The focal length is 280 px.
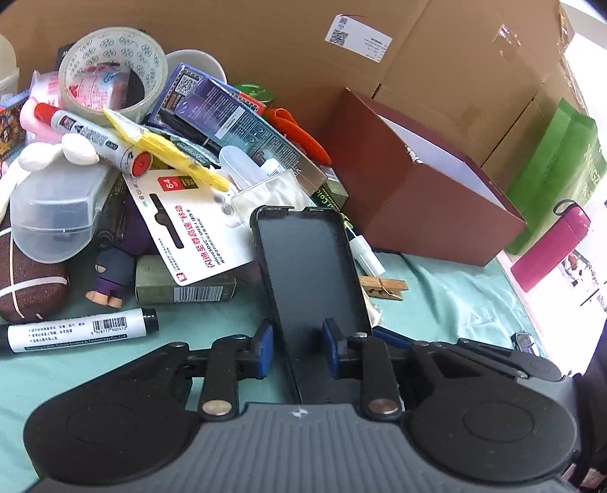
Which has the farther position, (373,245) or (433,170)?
(373,245)

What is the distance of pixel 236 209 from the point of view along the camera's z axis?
0.163m

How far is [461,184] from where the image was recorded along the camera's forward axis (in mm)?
220

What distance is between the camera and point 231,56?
0.780 feet

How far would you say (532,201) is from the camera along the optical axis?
412 mm

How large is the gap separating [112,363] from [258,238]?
10.5cm

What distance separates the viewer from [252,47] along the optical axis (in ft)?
0.770

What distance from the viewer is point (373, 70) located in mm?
284

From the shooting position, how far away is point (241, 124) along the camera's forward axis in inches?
7.87

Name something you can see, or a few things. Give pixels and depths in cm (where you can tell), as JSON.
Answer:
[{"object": "tape roll", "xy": [114, 72], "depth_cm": 15.5}, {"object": "brown open box", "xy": [425, 182], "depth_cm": 21.2}, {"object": "SD-card pack", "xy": [193, 235], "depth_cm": 13.2}, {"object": "pink bottle", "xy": [551, 246]}, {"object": "black phone case", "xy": [309, 272], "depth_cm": 15.4}, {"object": "cardboard wall", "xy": [288, 42], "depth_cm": 23.9}]

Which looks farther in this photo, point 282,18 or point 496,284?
point 496,284

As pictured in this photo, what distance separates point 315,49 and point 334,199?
6.97 inches

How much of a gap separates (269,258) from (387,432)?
0.354 ft

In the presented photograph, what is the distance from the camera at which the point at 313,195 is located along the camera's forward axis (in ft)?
0.855

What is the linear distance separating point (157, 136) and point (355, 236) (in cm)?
18.8

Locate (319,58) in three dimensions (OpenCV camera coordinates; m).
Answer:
(0.023, -0.227, 0.261)

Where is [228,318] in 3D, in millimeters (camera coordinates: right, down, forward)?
(-43, 37, 167)

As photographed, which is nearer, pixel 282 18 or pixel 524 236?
pixel 282 18
